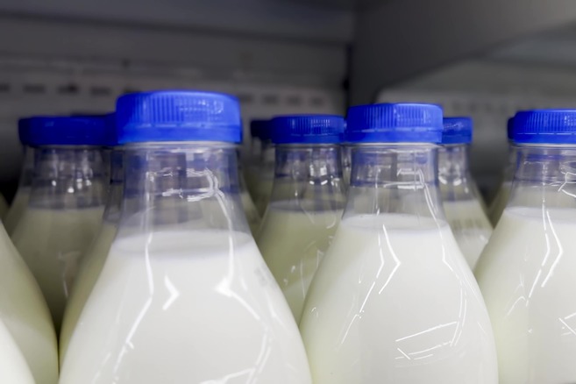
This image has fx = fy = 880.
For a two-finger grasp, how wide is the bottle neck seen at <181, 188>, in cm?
4.1 cm.

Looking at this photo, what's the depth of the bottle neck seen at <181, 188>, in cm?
31.1 cm.

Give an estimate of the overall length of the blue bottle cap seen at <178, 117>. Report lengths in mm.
40 mm.

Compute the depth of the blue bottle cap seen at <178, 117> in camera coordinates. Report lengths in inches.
11.1 in.

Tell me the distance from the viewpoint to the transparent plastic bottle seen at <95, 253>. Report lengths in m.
0.358 m.

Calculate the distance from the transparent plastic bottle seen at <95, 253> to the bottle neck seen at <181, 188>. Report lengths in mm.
69 mm.

